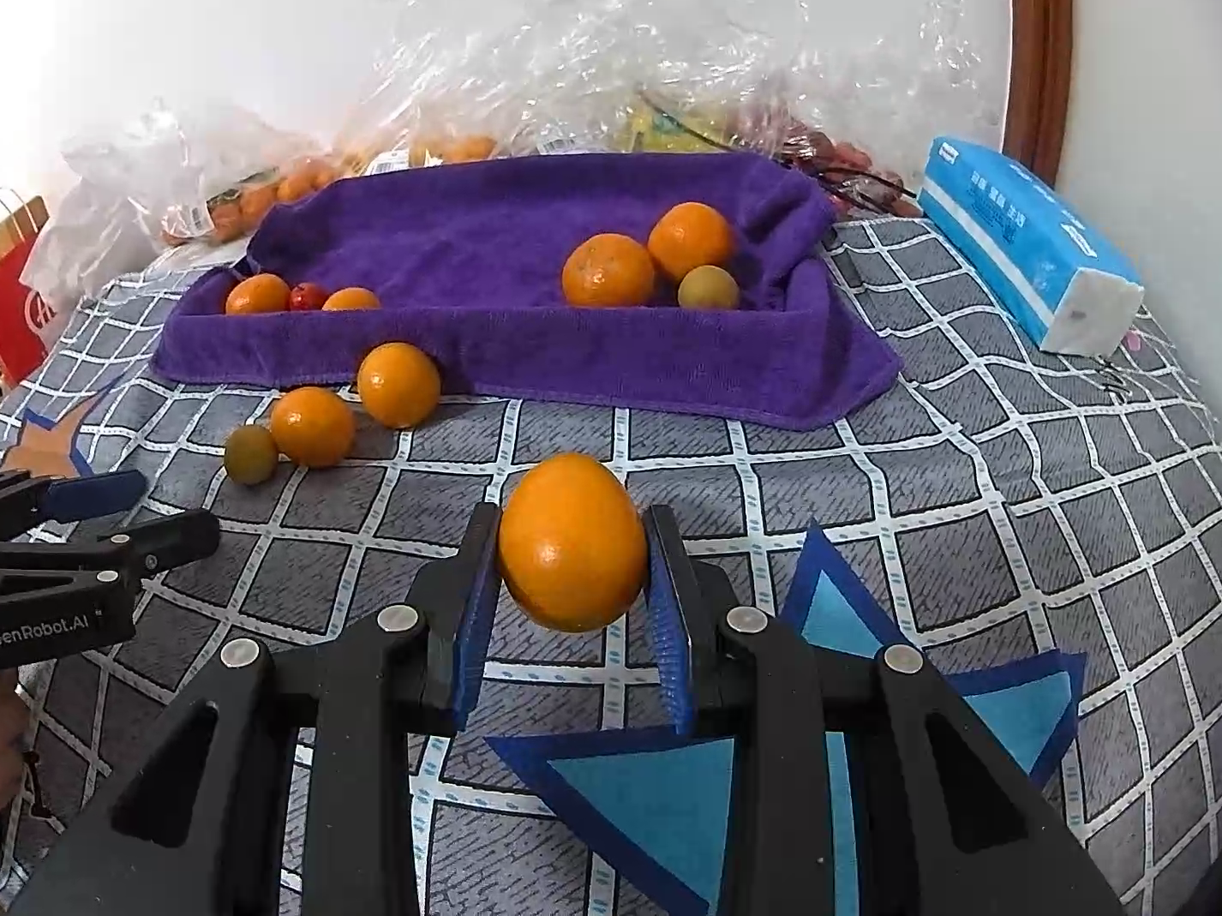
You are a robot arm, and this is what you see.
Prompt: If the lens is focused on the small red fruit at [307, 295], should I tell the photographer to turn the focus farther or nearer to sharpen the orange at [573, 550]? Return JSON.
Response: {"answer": "nearer"}

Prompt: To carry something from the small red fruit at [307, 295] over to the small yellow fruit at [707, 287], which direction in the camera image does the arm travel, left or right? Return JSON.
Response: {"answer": "right"}

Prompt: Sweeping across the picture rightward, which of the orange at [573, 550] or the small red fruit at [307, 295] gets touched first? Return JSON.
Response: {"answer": "the small red fruit"}

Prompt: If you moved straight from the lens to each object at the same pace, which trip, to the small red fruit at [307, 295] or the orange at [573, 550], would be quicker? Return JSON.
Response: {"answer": "the orange"}

